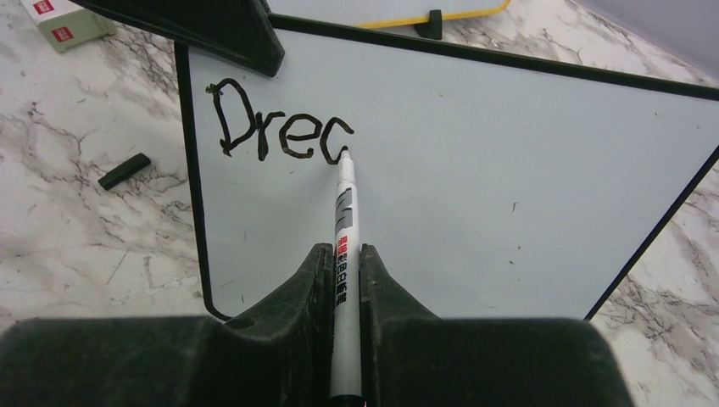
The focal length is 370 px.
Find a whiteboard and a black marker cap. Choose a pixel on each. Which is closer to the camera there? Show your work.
Whiteboard: at (527, 167), depth ≈ 20.8 cm
Black marker cap: at (125, 170), depth ≈ 30.2 cm
Comparison: 20.8 < 30.2
Closer to the camera: whiteboard
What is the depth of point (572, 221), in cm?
23.3
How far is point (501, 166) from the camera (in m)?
0.206
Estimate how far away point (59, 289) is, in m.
0.272
